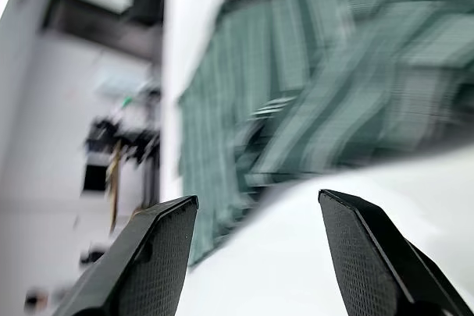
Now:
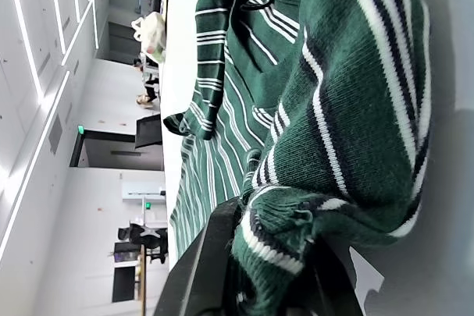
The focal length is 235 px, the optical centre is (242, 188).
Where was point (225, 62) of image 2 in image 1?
out of view
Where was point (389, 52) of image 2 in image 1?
out of view
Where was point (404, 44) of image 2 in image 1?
out of view
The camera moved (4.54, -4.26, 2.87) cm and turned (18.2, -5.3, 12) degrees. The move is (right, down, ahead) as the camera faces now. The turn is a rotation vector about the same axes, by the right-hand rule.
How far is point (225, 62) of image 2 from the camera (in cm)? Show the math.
In image 1: out of view, so can't triangulate
Estimated depth: about 21.1 cm
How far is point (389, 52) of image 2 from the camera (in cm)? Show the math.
In image 1: out of view, so can't triangulate
Estimated depth: about 5.4 cm
